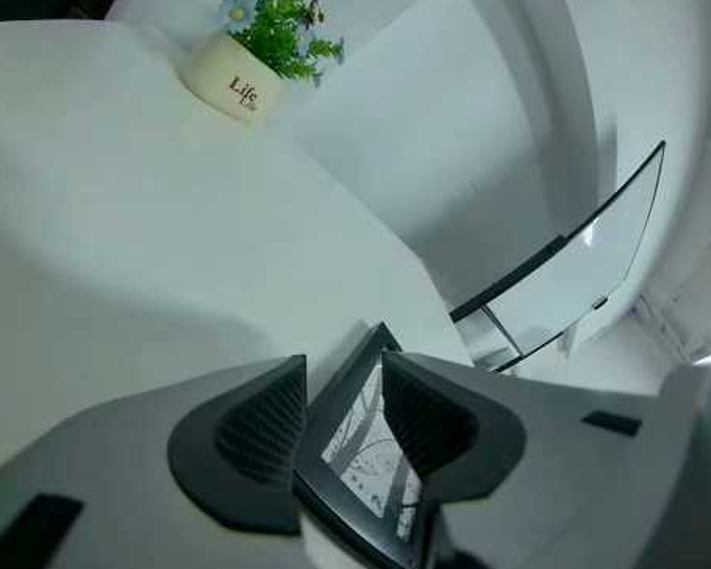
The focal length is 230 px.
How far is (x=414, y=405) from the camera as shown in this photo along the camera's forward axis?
0.09 meters

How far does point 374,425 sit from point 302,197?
0.24 meters

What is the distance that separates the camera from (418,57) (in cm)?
39.8

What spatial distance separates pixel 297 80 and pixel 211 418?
380 mm

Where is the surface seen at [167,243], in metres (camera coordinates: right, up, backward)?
(-0.094, 0.017, -0.098)

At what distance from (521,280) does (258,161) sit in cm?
75.7

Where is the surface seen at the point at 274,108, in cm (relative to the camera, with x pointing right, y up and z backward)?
(-12.8, 27.3, -29.3)

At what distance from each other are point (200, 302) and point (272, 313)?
4.3cm

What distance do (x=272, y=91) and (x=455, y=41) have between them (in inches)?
20.75

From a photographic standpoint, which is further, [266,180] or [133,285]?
[266,180]

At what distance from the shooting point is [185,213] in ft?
0.38

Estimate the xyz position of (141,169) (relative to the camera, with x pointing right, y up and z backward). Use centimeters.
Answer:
(-12.6, 6.2, -9.7)

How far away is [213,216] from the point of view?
133 millimetres

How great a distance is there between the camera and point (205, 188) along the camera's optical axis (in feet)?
0.45

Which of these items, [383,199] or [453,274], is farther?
[453,274]

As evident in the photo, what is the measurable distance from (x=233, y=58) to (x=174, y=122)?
10.7 centimetres

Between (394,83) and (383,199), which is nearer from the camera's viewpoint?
(394,83)

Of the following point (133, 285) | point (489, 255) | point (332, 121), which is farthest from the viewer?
point (489, 255)

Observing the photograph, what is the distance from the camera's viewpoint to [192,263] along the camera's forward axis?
0.11 meters

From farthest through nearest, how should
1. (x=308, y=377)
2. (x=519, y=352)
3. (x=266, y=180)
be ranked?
1. (x=519, y=352)
2. (x=266, y=180)
3. (x=308, y=377)

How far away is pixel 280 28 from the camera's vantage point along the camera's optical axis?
0.15 metres

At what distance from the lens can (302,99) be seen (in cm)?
30.2

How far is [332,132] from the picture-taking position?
51.5cm
